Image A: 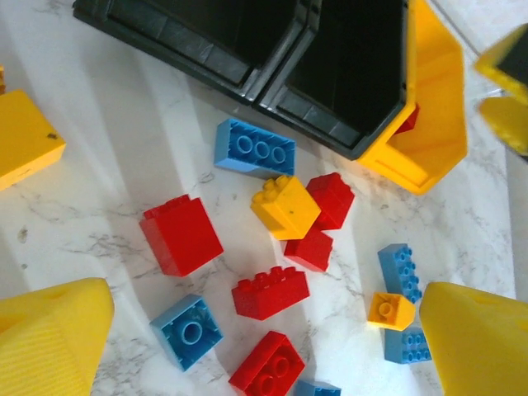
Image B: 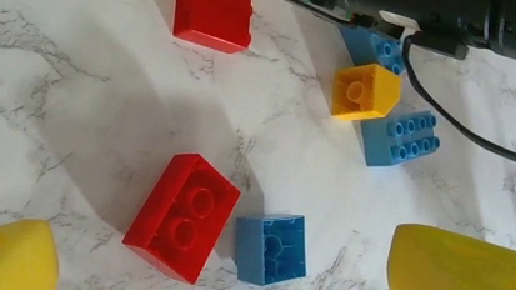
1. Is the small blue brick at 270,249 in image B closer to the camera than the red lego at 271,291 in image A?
no
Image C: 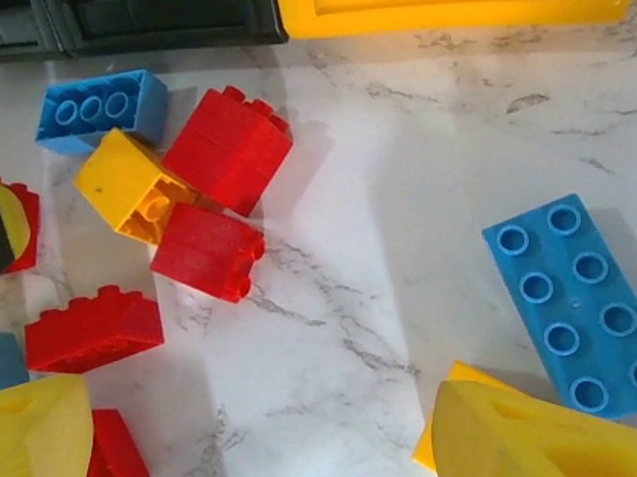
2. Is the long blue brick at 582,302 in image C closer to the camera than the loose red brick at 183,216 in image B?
yes
